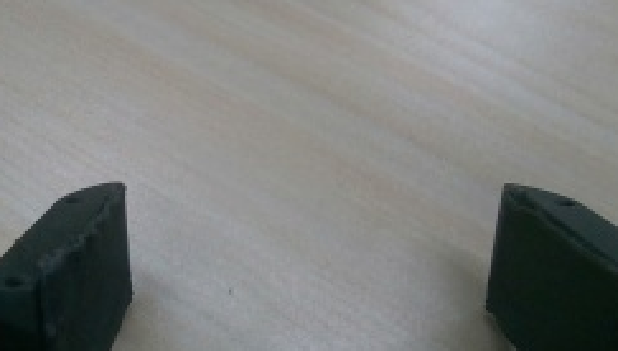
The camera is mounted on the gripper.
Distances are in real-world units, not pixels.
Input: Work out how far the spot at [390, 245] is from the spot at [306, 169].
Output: Roughly 2.5 centimeters
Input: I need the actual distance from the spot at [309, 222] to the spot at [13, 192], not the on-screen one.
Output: Roughly 6.4 centimeters
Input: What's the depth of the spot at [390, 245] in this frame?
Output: Roughly 11.6 centimeters
